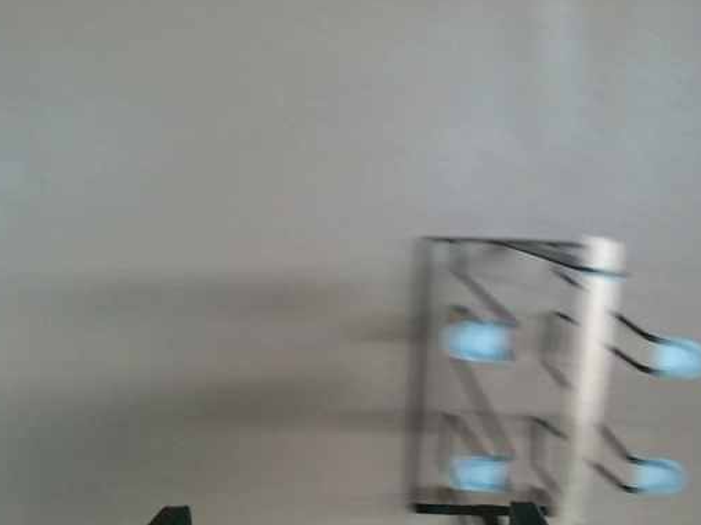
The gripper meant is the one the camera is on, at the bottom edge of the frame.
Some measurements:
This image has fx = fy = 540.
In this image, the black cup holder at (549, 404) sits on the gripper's right.
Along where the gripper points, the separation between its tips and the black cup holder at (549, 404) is 26.7 centimetres.
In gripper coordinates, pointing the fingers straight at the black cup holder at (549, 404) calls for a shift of 14.1 centimetres right and 3.6 centimetres down.
